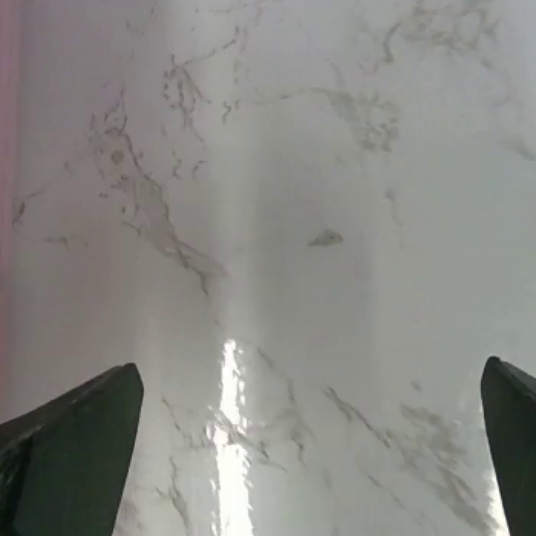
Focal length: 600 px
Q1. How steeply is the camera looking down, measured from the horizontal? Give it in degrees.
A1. 86

